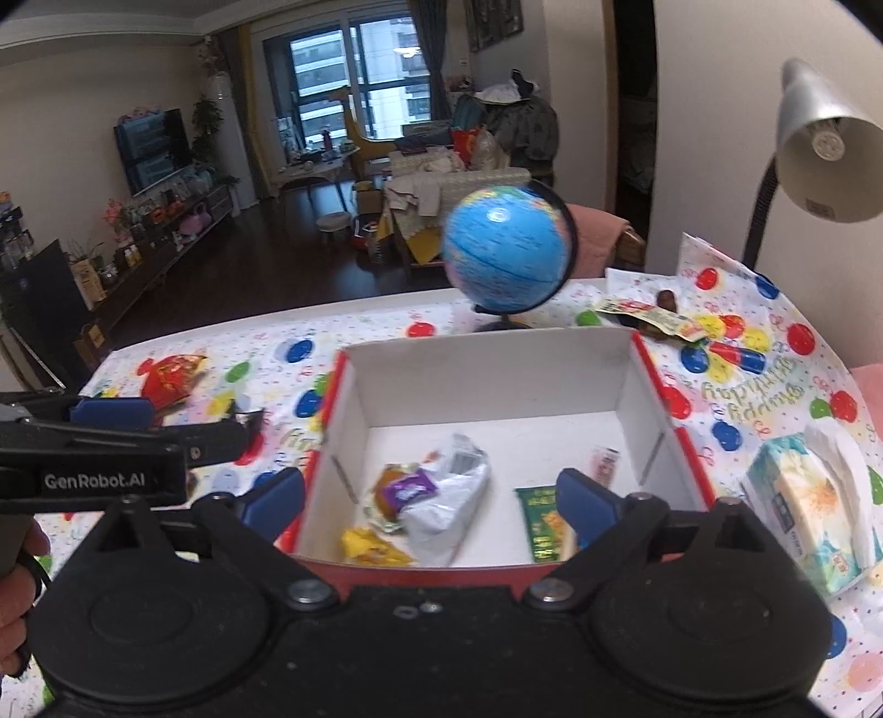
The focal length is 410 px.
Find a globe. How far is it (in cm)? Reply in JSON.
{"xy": [507, 245], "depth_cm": 36.8}
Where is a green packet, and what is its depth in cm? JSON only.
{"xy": [547, 529], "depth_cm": 31.1}
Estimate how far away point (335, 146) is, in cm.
368.5
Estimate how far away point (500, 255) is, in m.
0.37
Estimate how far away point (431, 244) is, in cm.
202.9
